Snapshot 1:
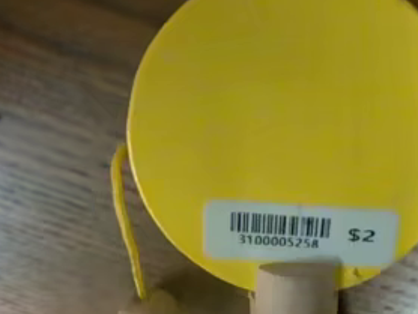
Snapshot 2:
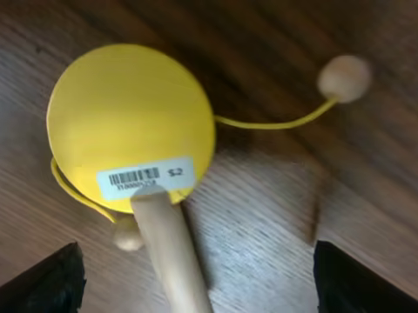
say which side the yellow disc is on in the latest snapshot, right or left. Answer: left
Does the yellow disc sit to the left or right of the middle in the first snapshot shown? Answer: right
